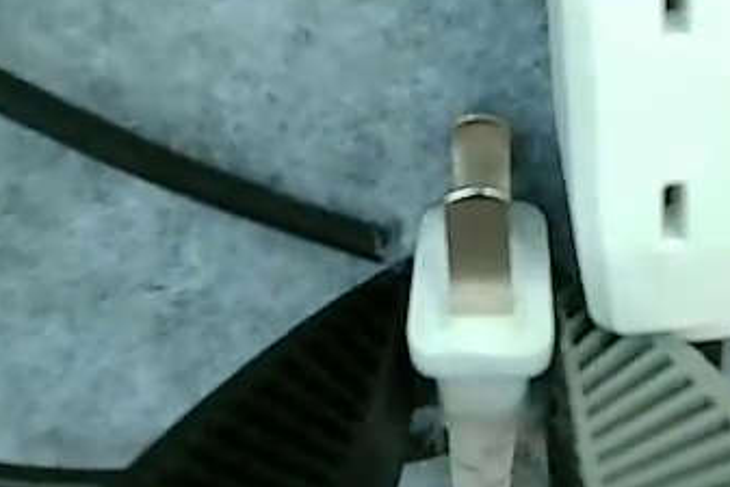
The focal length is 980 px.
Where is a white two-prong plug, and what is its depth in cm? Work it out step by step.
Location: (479, 327)
Endpoints: (408, 319), (553, 319)
Apparent size = 553 - 408 = 145 px
Real size ≈ 1.5 cm
Distance = focal length × real size / apparent size = 980 × 1.5 / 145 = 10.1 cm
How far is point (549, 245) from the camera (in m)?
0.112
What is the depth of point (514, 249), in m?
0.106
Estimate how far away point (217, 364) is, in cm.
11.8
